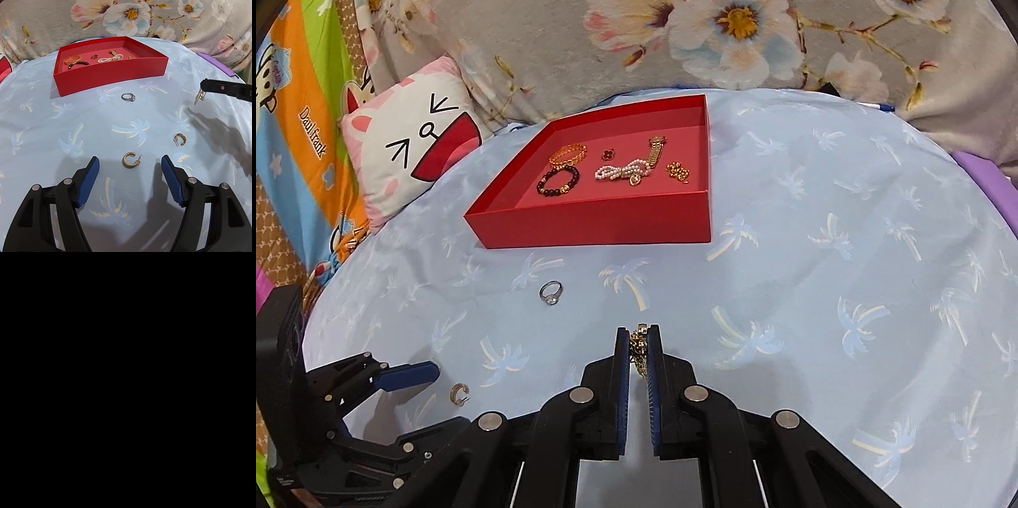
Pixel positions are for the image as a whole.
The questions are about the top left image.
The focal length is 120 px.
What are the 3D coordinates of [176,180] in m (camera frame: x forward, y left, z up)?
(0.075, -0.037, -0.040)

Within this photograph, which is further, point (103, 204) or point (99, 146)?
point (99, 146)

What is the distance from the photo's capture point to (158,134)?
0.498 ft

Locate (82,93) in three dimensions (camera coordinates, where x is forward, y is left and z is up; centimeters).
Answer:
(20.2, 8.1, 5.9)

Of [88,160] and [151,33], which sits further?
[151,33]

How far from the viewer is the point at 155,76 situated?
0.840 feet

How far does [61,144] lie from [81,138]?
0.029 m

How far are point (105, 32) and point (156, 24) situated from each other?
0.257 meters

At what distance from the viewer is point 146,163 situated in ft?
0.414

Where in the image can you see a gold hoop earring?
(129, 159)

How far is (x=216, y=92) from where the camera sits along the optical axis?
0.129 metres

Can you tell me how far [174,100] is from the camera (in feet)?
0.667

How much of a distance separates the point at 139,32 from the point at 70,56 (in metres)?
0.368

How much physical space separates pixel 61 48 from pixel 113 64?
10.08 inches

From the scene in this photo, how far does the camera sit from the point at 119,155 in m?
0.131

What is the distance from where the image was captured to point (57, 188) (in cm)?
6.2

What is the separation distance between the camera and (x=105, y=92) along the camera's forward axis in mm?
206

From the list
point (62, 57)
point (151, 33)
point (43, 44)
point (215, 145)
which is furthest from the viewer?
point (151, 33)
